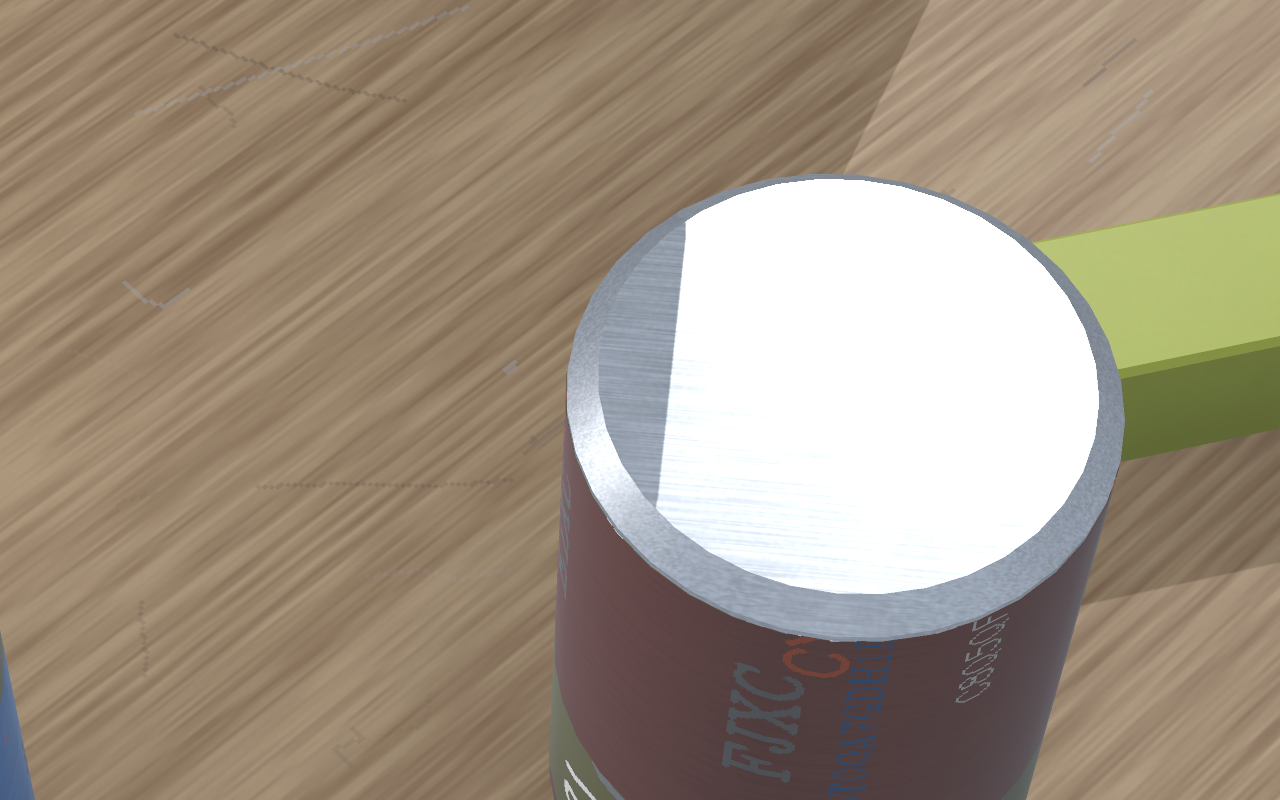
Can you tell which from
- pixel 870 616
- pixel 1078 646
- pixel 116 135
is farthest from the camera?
pixel 116 135

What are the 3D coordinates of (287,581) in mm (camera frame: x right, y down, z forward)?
(-57, 29, 581)

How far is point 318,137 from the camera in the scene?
63.2 cm

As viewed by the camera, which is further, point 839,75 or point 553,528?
point 839,75

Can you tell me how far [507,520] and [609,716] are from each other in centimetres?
9.1

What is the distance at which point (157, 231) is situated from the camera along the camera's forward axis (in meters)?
0.619

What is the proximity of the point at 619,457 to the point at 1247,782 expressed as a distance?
0.151m

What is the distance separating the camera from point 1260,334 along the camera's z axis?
582 millimetres

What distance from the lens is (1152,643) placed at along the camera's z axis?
0.581 meters

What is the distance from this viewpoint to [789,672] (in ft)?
1.528

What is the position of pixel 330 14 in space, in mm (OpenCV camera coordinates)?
(-55, -69, 647)

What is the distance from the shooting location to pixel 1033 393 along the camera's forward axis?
1.555 feet

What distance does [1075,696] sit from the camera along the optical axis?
0.575 m

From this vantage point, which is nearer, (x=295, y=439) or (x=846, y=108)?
(x=295, y=439)

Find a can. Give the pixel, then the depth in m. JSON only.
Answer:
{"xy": [825, 501], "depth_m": 0.463}

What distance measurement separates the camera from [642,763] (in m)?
0.504

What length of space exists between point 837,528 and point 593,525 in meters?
0.033

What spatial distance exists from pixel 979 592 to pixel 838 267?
52 millimetres
